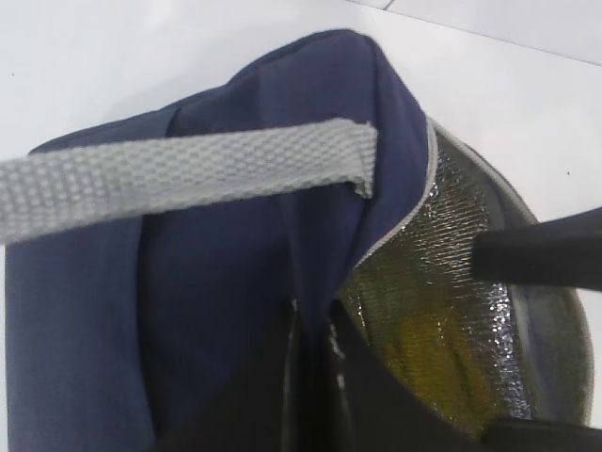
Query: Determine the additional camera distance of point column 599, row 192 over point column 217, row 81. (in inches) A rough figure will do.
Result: roughly 8 in
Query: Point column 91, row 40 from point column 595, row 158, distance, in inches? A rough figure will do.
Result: roughly 24 in
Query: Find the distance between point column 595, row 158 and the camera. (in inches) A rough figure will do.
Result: roughly 24 in
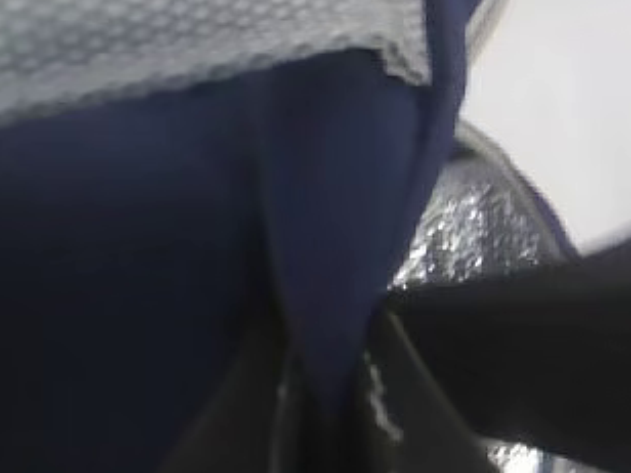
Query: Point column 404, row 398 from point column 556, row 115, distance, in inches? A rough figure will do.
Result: roughly 19 in
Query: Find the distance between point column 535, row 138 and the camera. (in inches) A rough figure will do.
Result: roughly 21 in
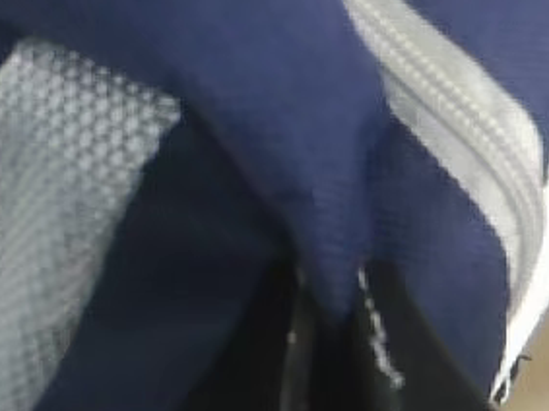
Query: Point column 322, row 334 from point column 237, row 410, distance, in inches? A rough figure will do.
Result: roughly 1 in
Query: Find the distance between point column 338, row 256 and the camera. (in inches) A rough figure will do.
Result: roughly 4 in
